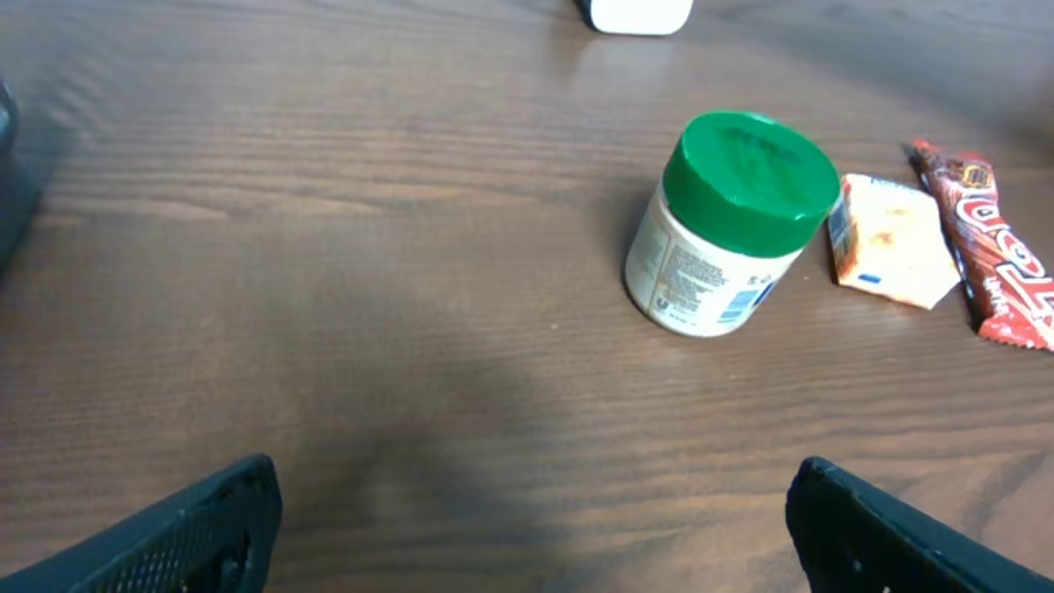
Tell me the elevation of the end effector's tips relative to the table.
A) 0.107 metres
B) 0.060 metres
A
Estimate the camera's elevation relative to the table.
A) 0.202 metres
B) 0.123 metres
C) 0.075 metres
A
